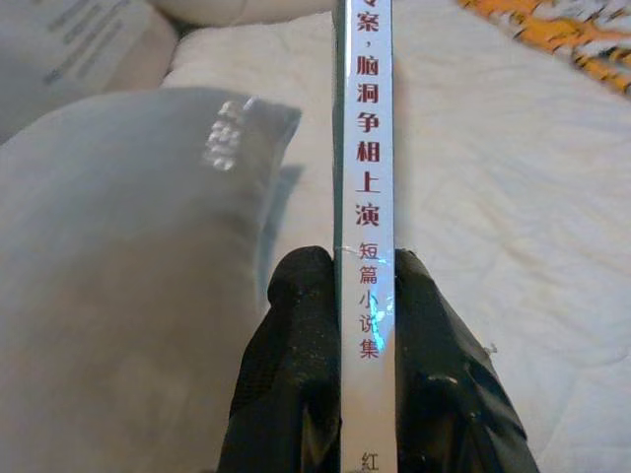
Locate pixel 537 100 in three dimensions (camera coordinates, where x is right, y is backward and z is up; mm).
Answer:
(357, -661, 225)

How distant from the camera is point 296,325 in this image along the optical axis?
0.068m

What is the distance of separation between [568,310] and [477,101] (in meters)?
0.440

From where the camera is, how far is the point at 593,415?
0.306 metres

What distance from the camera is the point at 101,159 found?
0.914 ft

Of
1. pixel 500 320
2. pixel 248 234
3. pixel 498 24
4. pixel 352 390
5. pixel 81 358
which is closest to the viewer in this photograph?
pixel 352 390

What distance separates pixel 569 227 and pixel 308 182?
29.8 centimetres

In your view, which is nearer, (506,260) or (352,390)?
(352,390)

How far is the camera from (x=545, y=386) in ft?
1.029

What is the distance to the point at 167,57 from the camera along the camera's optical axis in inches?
29.40

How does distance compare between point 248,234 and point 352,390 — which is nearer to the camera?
point 352,390

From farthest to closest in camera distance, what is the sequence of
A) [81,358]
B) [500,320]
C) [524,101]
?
1. [524,101]
2. [500,320]
3. [81,358]

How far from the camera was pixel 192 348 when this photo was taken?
0.220 metres

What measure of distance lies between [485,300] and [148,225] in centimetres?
28.9

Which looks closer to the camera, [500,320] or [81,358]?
[81,358]

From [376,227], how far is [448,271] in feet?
1.103

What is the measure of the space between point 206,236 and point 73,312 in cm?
8.5

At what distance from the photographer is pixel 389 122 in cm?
8.0

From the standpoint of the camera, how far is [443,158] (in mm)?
549

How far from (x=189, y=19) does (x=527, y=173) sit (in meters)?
0.829

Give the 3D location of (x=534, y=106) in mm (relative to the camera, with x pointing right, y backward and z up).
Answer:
(343, -644, 208)

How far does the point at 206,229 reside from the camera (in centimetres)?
26.1

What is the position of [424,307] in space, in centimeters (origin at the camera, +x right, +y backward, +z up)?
(1.8, -7.1, -1.3)
